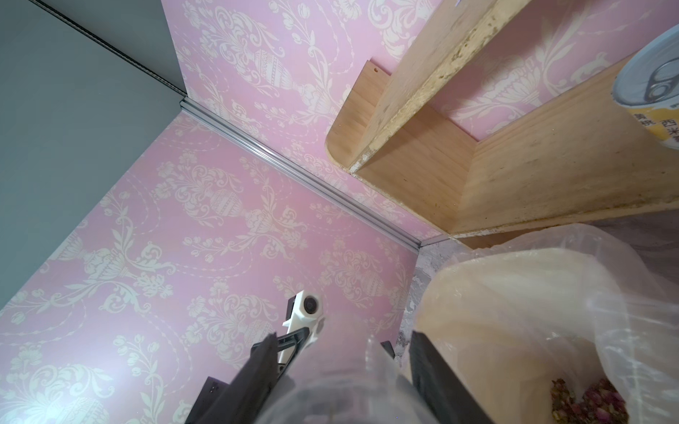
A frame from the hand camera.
Which lies at a shorter distance from the camera: the spot at pixel x=238, y=276 or the spot at pixel x=257, y=89? Use a full sentence. -> Between the spot at pixel x=238, y=276 and the spot at pixel x=257, y=89, the lens is nearest to the spot at pixel x=257, y=89.
Quick one: depth of the spot at pixel x=65, y=376? Use a full sentence. -> From the lens, the spot at pixel x=65, y=376 is about 57.4 cm away.
Is the spot at pixel x=617, y=345 less than 8.2 cm from the camera? Reply YES or NO. -> NO
Please report the distance between the lens and the spot at pixel x=310, y=48. Use a full sentence. -> The spot at pixel x=310, y=48 is at a depth of 48.8 cm.
Distance from camera to the spot at pixel x=274, y=58 minus distance to the spot at pixel x=575, y=131: what is it? Use a full sentence. -> Behind the spot at pixel x=575, y=131, at a greater camera distance, sits the spot at pixel x=274, y=58, by 24.0 cm.
How far off is the spot at pixel x=310, y=48 from the spot at pixel x=617, y=345? Use a full sentence. -> In the real scene, the spot at pixel x=617, y=345 and the spot at pixel x=310, y=48 are separated by 56.0 cm, point to point.
What distance is there between the spot at pixel x=257, y=89 and the spot at pixel x=274, y=58? Use a full sentence. -> The 3D distance between the spot at pixel x=257, y=89 and the spot at pixel x=274, y=58 comes to 12.6 cm.
